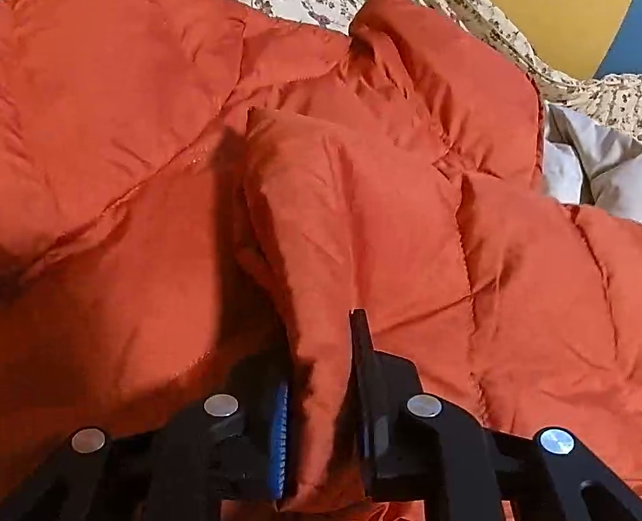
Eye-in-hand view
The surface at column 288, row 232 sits 11 cm from the camera.
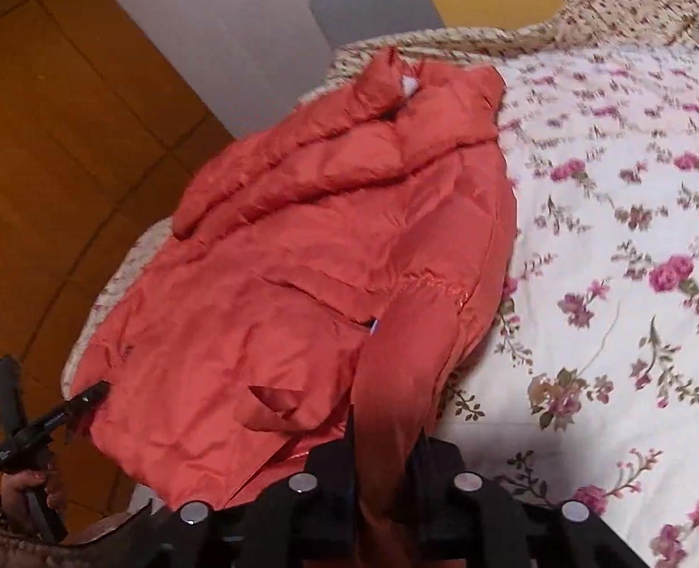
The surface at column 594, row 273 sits 15 cm from the camera.
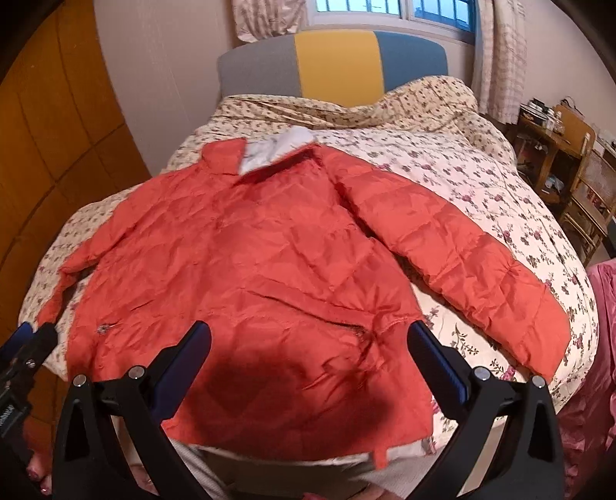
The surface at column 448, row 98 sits 81 cm from the camera.
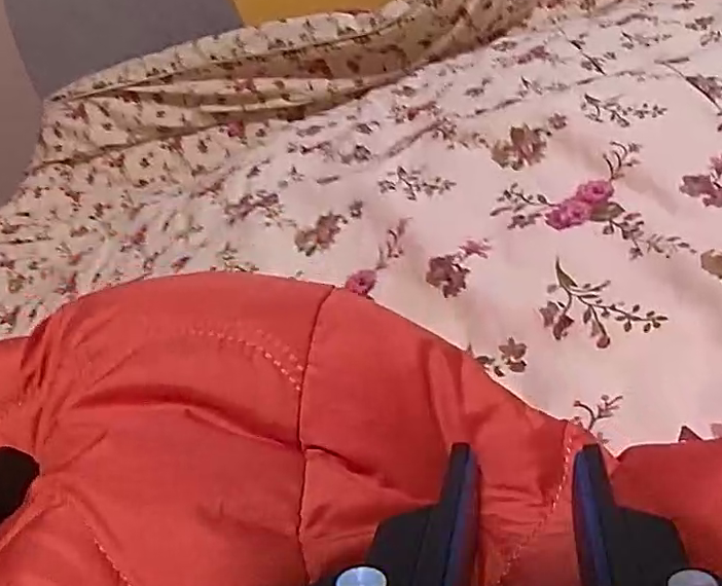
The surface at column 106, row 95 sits 87 cm from the camera.
